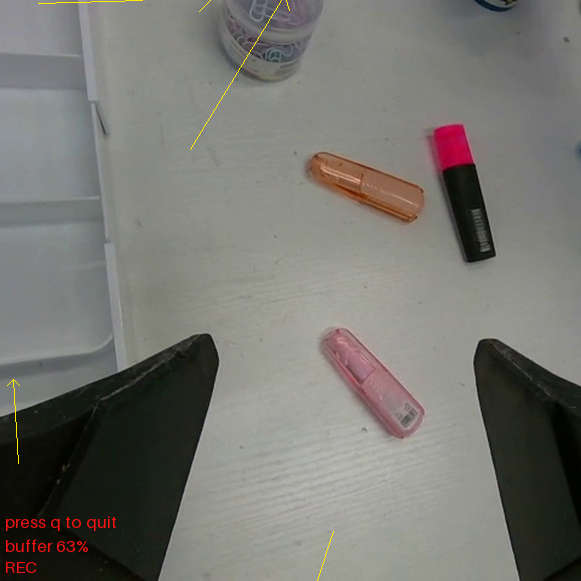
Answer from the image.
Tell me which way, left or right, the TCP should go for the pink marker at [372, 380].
The pink marker at [372, 380] lies to the gripper's right.
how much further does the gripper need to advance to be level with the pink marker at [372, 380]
Moving straight along its axis, the tool tip reaches the level of the pink marker at [372, 380] after 0.071 meters.
